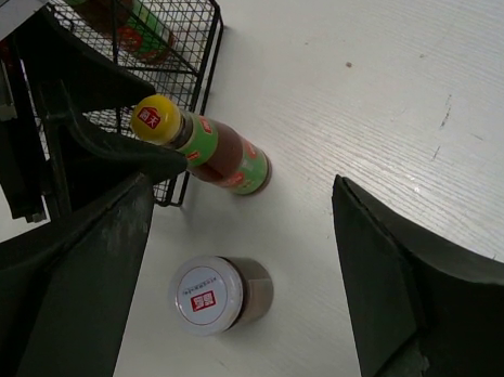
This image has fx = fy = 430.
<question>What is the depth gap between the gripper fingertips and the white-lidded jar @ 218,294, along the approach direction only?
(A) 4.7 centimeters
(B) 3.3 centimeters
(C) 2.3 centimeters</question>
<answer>B</answer>
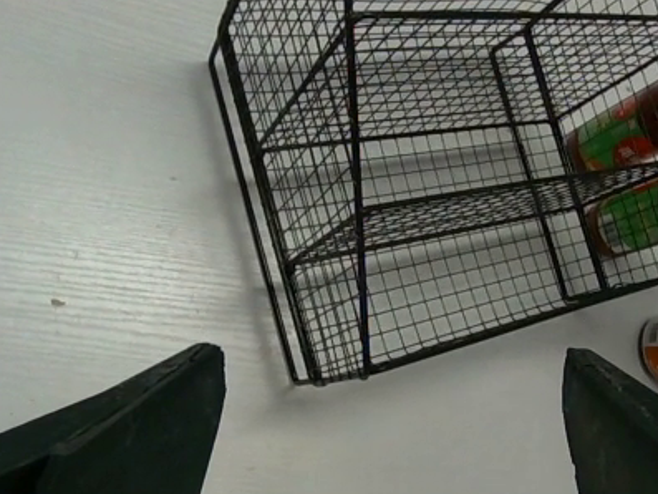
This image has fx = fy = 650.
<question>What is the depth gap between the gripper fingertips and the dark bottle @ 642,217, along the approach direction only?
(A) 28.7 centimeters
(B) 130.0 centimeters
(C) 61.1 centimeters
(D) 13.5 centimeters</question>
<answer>A</answer>
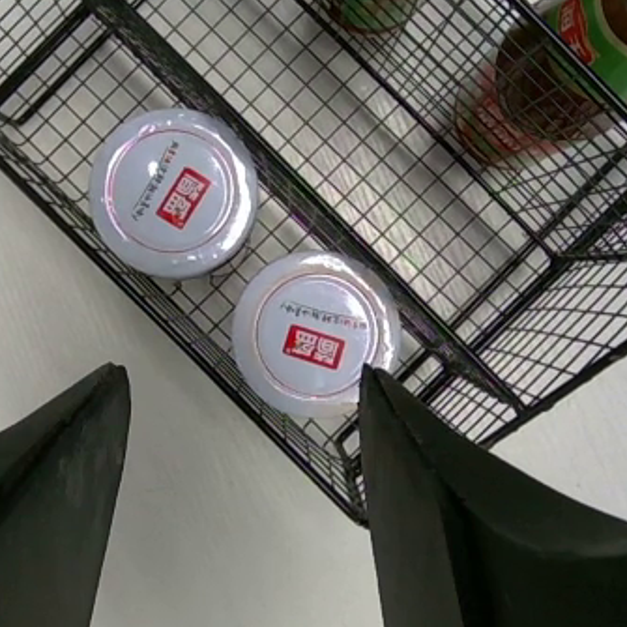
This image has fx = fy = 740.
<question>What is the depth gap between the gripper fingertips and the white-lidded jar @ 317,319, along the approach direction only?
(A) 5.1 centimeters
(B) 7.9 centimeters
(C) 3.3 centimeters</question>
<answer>B</answer>
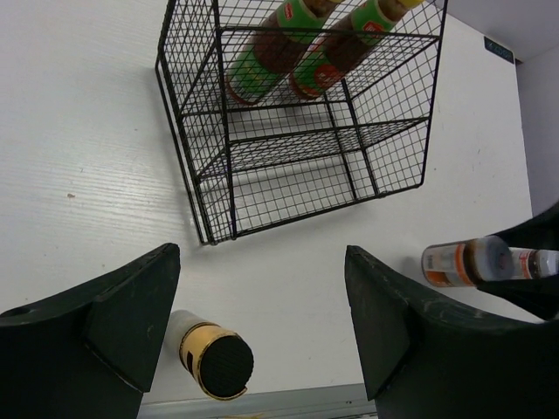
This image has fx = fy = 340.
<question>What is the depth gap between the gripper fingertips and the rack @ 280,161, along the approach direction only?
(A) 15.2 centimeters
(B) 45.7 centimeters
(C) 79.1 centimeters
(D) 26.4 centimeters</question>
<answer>D</answer>
